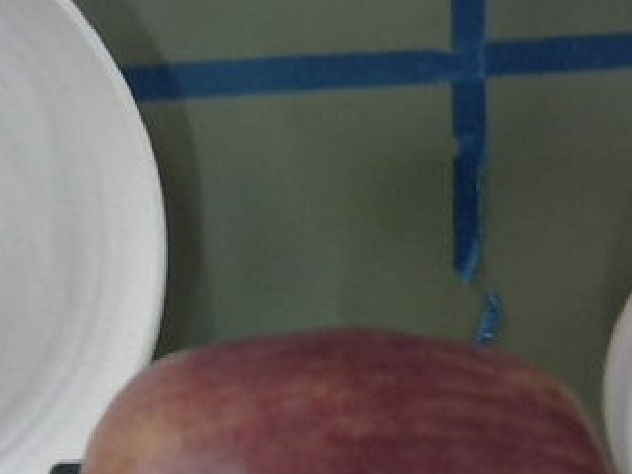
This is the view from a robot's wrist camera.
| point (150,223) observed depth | 251 millimeters |
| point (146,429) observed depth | 126 millimeters |
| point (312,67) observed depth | 276 millimeters |
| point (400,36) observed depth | 278 millimeters |
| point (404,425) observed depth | 122 millimeters |
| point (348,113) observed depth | 279 millimeters |
